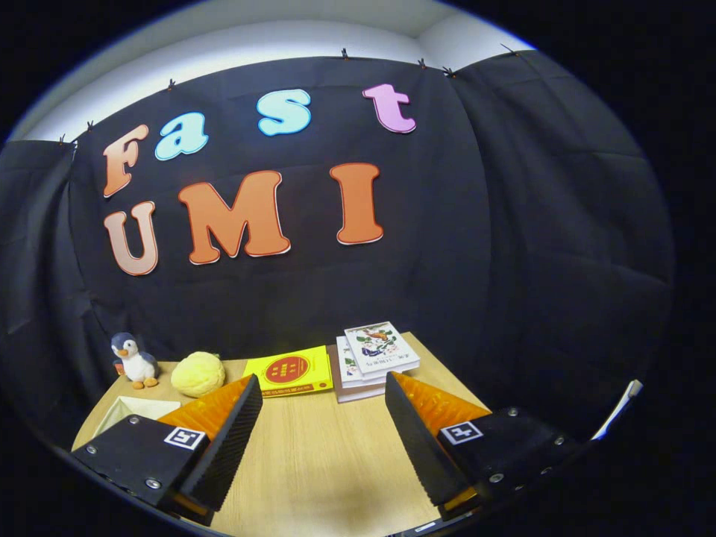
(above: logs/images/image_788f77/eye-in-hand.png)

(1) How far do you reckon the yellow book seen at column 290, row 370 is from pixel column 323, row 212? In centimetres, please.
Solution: 56.9 cm
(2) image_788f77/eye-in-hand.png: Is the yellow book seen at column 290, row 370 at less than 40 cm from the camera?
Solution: no
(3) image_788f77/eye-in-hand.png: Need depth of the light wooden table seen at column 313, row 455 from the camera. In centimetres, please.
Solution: 34.9 cm
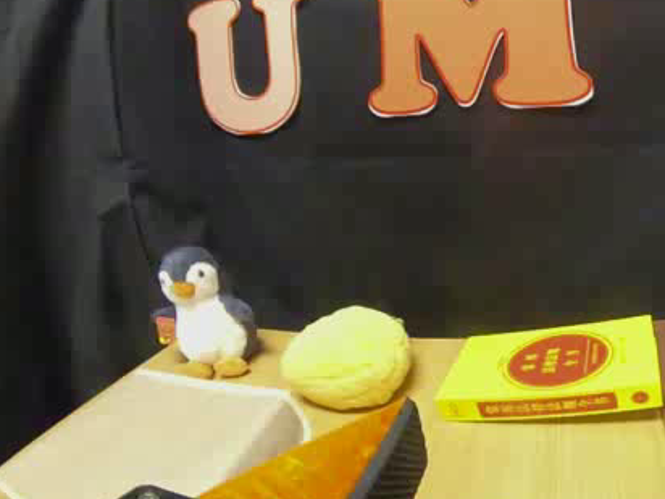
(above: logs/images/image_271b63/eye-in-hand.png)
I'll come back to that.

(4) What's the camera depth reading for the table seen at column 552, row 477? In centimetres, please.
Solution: 47.7 cm
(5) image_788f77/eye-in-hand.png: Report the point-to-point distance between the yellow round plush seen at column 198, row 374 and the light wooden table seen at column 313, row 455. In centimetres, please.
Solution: 39.6 cm
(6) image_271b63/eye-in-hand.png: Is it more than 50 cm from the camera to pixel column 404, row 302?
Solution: yes
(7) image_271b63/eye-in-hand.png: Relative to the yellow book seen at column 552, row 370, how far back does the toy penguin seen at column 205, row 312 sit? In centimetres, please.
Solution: 21.6 cm
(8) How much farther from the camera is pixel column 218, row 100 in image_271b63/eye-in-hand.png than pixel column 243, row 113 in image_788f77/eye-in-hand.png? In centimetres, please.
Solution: 38.1 cm
